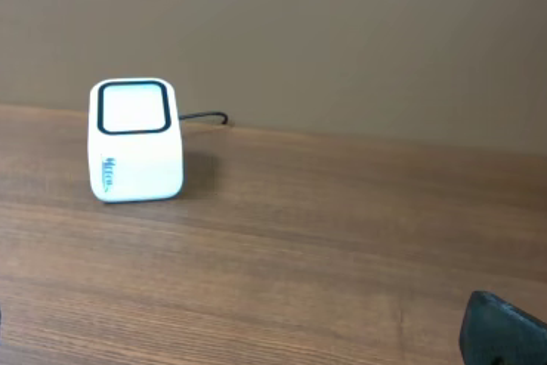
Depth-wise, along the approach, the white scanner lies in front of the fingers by 35 centimetres.
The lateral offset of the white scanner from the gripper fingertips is 9 centimetres left.
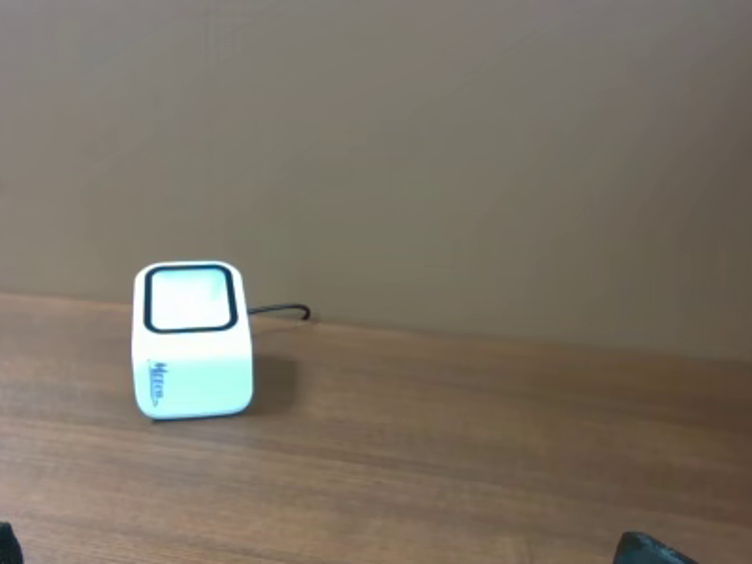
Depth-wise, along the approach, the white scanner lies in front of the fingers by 33 centimetres.
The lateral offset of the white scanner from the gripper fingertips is 9 centimetres left.
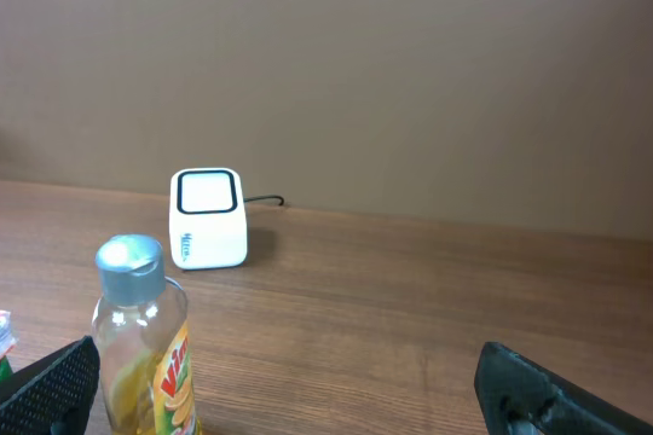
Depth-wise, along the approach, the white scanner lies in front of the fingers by 33 centimetres.
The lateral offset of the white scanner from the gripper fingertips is 9 centimetres left.
